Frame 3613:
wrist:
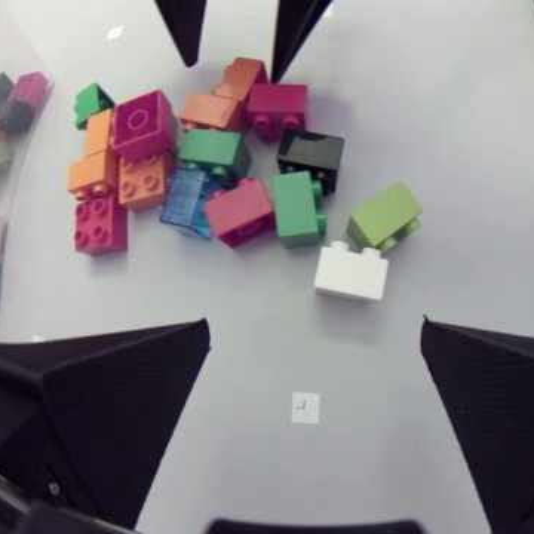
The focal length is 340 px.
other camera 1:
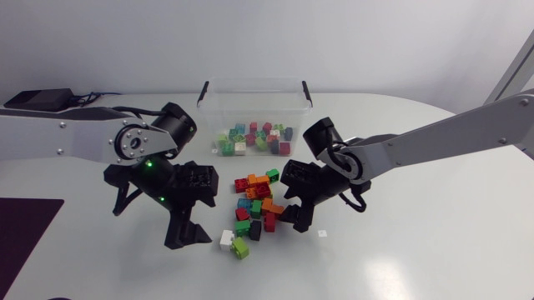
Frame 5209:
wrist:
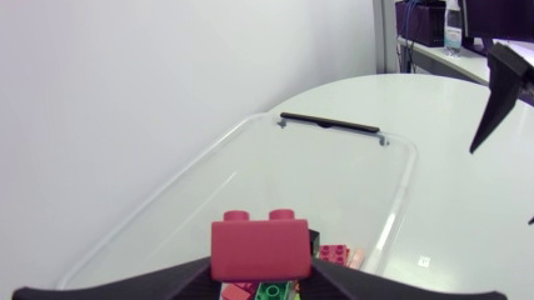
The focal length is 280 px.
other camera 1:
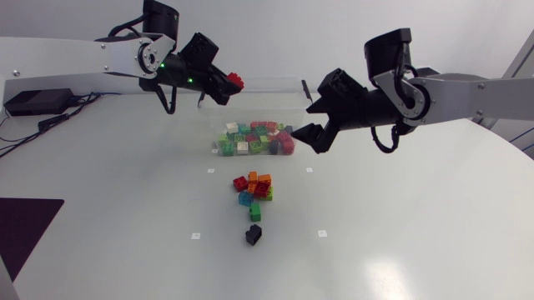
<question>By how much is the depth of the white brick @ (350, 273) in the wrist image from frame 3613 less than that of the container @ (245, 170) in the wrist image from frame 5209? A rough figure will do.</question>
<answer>16 cm</answer>
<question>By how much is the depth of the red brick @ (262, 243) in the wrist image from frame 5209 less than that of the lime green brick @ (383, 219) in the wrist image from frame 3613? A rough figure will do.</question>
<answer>7 cm</answer>
